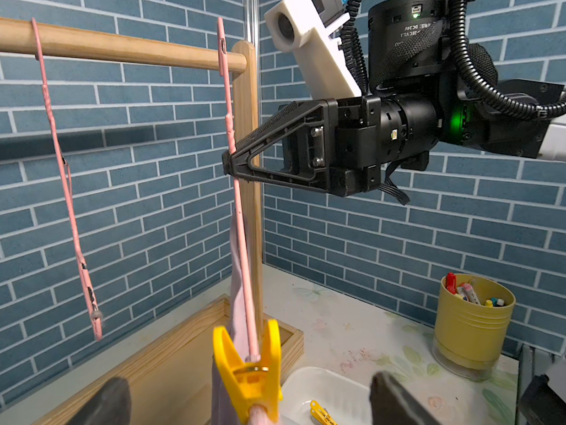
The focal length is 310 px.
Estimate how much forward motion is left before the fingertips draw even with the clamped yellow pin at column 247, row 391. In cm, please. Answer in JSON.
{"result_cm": 2.9}

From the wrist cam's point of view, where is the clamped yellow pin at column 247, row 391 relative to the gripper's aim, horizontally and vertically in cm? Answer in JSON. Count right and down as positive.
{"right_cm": 0.0, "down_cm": 5.1}

